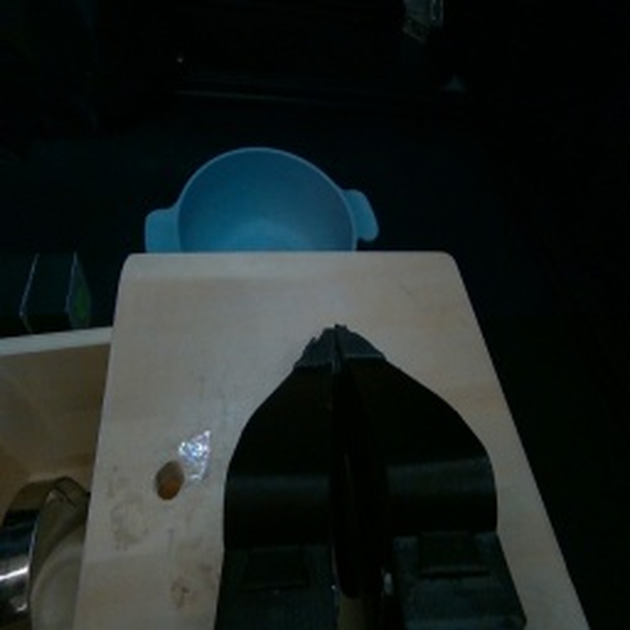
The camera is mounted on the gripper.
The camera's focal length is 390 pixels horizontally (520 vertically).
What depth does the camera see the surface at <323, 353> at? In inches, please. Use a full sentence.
Seen from the camera, the surface at <323, 353> lies at a depth of 4.8 inches.
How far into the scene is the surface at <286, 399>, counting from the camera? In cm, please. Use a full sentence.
The camera sees the surface at <286, 399> at a depth of 9.6 centimetres.
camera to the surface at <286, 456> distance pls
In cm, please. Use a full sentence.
Along the camera's viewing axis, the surface at <286, 456> is 7.7 centimetres out.
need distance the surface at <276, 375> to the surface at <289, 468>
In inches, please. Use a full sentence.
A string stretched from the surface at <276, 375> to the surface at <289, 468> would measure 2.6 inches.
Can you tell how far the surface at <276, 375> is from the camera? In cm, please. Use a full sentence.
In this image, the depth of the surface at <276, 375> is roughly 13.9 centimetres.
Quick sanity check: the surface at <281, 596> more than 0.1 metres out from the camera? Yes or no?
No
